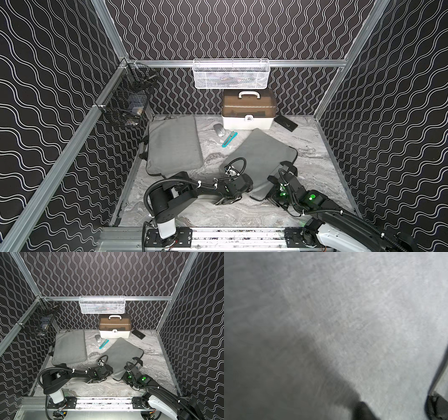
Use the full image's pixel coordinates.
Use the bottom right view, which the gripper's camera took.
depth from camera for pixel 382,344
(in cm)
11.6 centimeters

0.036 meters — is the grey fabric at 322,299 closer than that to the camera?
no

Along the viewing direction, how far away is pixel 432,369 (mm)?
192 millimeters

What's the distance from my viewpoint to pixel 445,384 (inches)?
8.4 inches

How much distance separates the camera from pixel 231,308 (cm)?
5.8 centimeters

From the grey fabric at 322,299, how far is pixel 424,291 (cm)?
15.0 centimeters

